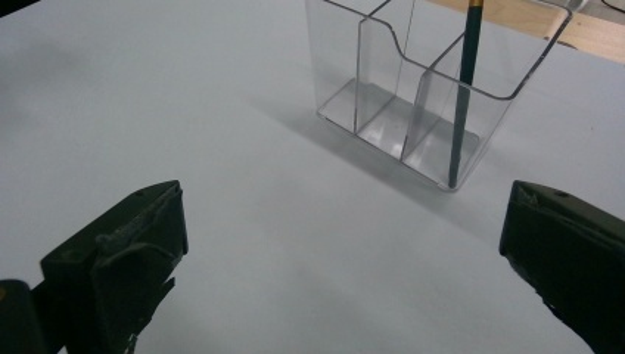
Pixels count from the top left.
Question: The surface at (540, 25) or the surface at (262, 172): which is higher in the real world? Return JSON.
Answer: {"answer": "surface at (540, 25)"}

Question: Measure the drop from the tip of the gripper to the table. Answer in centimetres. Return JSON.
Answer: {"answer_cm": 9.9}

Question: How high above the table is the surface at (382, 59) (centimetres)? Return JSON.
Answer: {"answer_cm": 8.2}

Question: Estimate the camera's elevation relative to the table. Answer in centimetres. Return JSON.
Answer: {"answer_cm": 19.7}

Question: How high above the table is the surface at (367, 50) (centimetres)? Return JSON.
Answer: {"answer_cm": 8.3}

